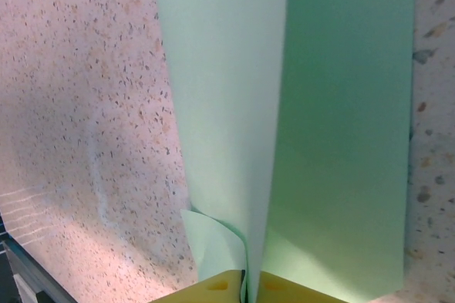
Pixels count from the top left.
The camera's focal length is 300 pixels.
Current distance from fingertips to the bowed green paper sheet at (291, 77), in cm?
Around 6.5 cm
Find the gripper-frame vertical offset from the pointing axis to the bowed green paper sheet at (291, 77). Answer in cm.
Up by 5.8 cm
